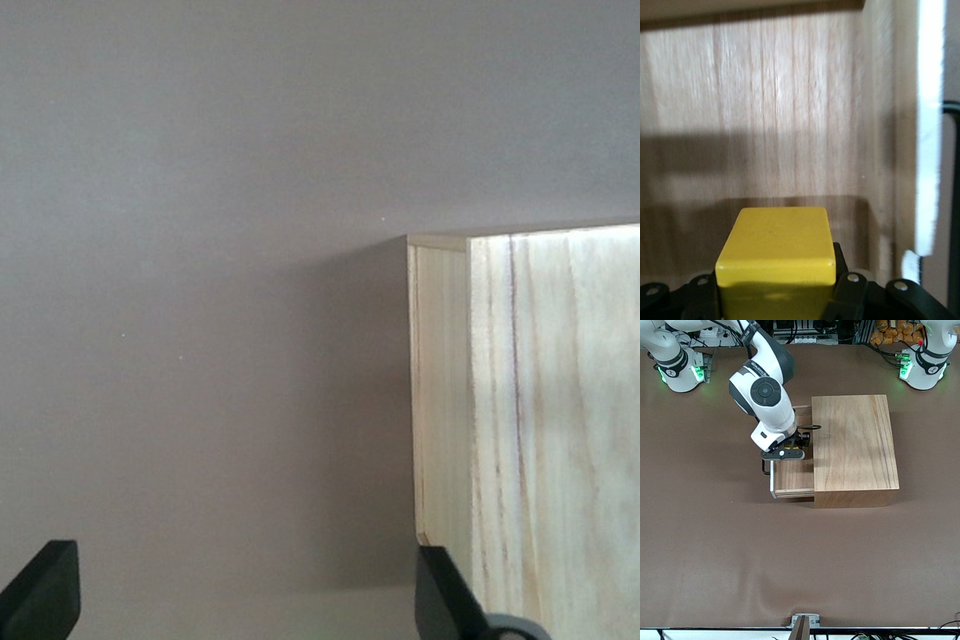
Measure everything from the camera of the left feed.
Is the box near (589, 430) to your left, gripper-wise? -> No
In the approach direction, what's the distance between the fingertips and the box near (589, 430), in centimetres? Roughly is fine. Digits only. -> 26
